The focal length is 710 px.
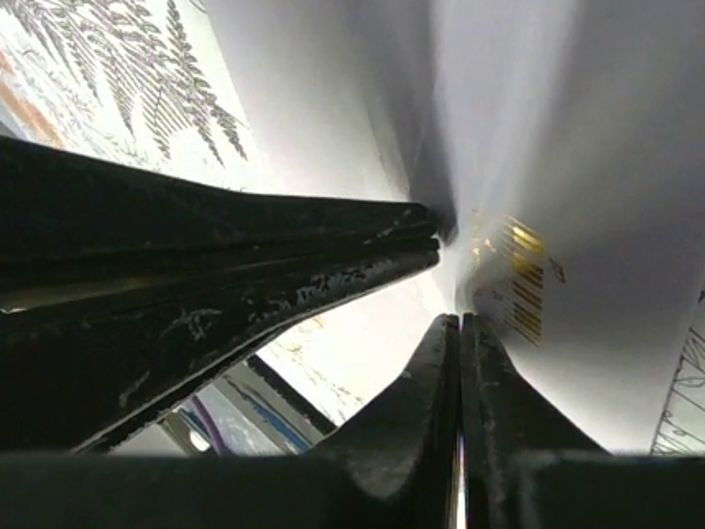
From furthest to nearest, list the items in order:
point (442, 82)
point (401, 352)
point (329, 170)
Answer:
point (401, 352) → point (329, 170) → point (442, 82)

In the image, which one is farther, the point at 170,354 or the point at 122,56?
the point at 122,56

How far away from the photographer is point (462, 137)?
111mm

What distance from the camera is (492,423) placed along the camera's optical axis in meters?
0.09

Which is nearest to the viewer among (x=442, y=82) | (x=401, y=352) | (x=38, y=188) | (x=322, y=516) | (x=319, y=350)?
(x=322, y=516)

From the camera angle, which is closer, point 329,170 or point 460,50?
point 460,50

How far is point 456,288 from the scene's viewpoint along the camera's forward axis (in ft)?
0.49

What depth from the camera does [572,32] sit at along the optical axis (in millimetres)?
81

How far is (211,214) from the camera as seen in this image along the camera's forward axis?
0.10 meters

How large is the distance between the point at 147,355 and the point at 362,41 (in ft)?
0.20

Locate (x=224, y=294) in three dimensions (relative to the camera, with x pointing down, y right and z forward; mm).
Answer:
(4, -17, 100)

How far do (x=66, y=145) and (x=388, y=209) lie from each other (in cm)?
28.2

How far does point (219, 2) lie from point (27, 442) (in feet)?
0.32

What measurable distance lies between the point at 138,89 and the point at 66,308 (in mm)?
150

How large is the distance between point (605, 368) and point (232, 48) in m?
0.10

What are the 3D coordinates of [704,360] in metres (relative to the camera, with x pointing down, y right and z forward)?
(0.015, 0.054, 0.102)

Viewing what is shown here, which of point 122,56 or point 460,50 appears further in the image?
point 122,56

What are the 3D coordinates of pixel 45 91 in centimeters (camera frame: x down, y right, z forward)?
(-7.3, -12.6, 31.7)

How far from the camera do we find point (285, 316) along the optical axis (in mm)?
107

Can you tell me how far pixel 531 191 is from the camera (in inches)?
4.20

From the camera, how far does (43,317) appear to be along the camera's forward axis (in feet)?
0.28

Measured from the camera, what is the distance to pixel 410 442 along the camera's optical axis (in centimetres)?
8.1

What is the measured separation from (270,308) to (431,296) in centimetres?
6.3
